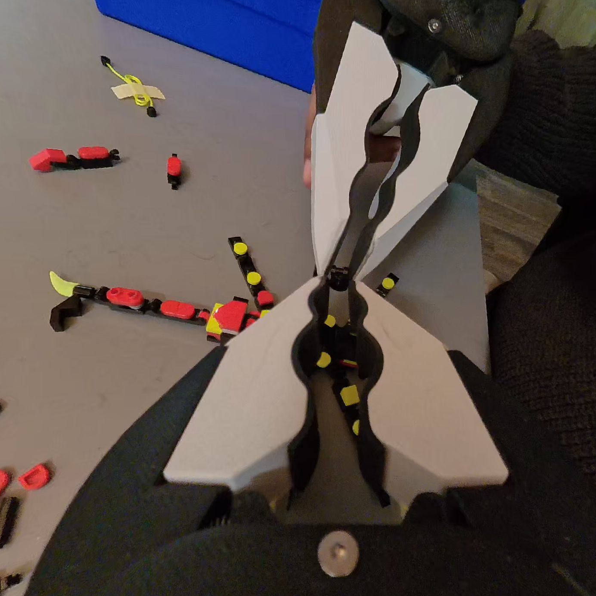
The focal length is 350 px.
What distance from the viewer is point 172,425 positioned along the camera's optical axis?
3.01 inches

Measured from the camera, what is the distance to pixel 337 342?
181 mm

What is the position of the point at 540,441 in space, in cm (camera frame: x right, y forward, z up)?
(4.9, 6.3, -2.9)

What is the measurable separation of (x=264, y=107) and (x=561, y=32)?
4.372 meters

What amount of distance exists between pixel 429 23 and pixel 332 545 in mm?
187

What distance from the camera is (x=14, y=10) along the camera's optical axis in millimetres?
328

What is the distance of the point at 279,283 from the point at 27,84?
8.95 inches

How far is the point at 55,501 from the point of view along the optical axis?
0.461 feet

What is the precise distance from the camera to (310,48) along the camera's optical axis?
344 millimetres

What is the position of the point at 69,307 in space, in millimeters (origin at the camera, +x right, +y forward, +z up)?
(-105, 179, -5)

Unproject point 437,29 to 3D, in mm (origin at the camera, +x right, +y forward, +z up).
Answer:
(60, 147, 113)

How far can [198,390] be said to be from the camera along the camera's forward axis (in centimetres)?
8.5

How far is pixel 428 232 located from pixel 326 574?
0.284 m

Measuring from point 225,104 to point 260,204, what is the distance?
0.413 ft

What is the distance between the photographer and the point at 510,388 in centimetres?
18.9

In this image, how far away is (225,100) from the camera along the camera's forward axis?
33.0 centimetres

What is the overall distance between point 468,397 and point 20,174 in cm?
26.7

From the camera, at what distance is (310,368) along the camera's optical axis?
10.9 cm
